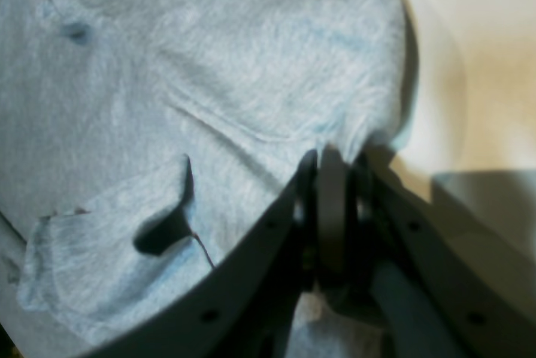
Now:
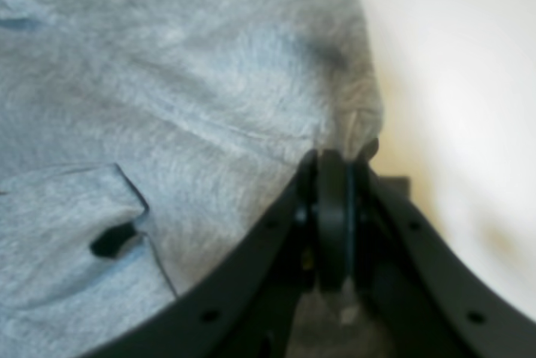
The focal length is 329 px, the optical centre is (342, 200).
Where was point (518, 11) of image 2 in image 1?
out of view
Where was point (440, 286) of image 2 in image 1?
on the gripper
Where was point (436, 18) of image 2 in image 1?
out of view
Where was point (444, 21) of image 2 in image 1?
out of view
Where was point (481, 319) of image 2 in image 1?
on the gripper
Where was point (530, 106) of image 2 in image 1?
out of view
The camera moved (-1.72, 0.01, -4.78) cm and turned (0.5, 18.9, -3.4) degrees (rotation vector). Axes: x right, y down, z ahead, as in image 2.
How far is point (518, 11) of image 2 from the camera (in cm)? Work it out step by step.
Match in image 1: out of view, so can't triangulate
Depth by eye ≈ 12.1 cm
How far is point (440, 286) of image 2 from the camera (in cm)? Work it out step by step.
Match in image 1: it moves with the camera, so can't triangulate
Depth by eye ≈ 6.4 cm
